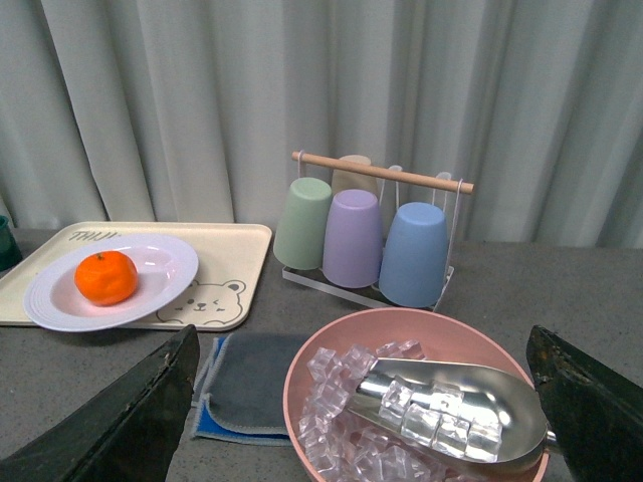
Q: Depth estimate for the scoop at pixel [421, 402], please.
A: 315 mm.
Q: Given the point at [241, 317] and the point at [482, 224], return the one closer to the camera.
A: The point at [241, 317].
Q: What distance is there between the point at [622, 416] and the scoop at pixel [421, 402]?
A: 262 mm.
Q: Out of the point at [622, 416] and the point at [485, 461], which is closer in?
A: The point at [622, 416].
Q: please estimate depth for the point at [141, 410]
A: 74 mm.
Q: The point at [482, 224] is how far from the point at [364, 210]?
A: 373 mm.
Q: Tell which is farther away: the point at [53, 217] or the point at [364, 210].
A: The point at [53, 217].
Q: Quick check: how far is the point at [241, 317] from the point at [53, 217]?
A: 490 mm.
